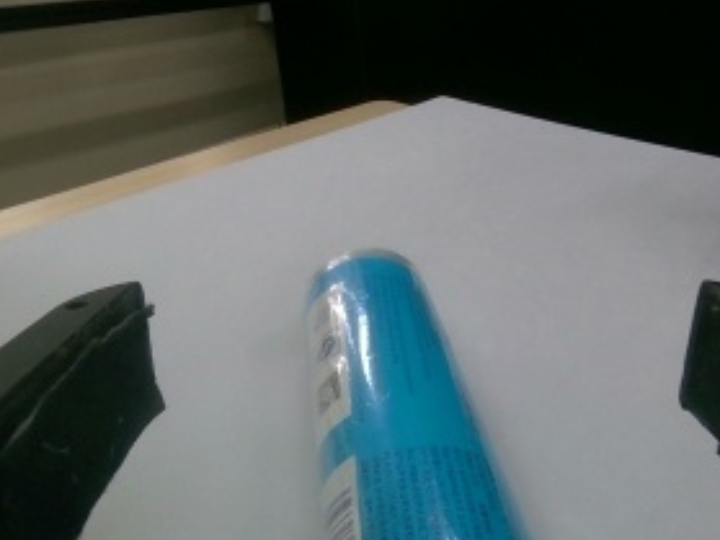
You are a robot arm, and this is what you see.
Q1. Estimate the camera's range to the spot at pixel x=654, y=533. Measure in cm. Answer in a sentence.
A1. It's roughly 20.2 cm from the lens.

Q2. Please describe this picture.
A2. A blue cylinder with printed text and a barcode lies on a white surface between two dark gripper jaws, with a dark area and a beige striped area behind.

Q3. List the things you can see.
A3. A blue cylindrical container with printed labels, two dark gripper jaws, a white surface with a light wooden edge, and a dark background.

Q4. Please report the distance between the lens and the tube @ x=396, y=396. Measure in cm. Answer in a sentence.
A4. It's 18.3 cm away.

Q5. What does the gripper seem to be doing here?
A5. It seems to be moving in with open jaws to grasp an object lying on the table.

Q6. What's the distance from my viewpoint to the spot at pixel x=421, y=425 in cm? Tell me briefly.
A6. About 17.2 cm.

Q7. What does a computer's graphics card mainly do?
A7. It mainly processes and renders the images shown on the screen.

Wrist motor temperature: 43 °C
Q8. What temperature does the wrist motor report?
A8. 43 °C

